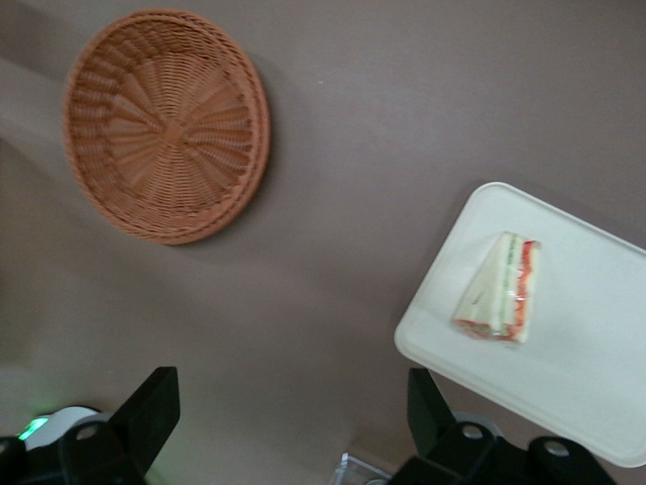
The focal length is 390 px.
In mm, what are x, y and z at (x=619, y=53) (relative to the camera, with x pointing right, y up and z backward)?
(340, 225, -453)

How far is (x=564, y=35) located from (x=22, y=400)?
985 millimetres

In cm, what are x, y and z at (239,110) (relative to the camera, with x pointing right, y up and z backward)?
(-11.5, 18.3, -52.2)

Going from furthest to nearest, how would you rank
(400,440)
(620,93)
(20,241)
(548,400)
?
(20,241) > (400,440) > (548,400) > (620,93)

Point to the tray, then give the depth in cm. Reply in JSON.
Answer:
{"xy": [595, 345], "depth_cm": 50.9}

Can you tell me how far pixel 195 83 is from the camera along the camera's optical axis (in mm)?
525

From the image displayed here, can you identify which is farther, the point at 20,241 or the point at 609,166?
the point at 20,241

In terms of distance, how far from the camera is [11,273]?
64.1cm

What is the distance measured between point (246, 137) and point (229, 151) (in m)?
0.03

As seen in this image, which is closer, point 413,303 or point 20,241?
point 413,303

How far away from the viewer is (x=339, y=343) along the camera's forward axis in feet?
1.86

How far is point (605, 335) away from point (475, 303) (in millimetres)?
173

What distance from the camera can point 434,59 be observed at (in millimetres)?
485

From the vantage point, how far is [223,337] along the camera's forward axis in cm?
59.8

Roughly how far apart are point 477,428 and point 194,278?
21.31 inches

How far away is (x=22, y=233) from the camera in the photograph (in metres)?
0.63

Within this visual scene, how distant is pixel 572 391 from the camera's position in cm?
52.4

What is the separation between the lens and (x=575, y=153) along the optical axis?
47.7 centimetres
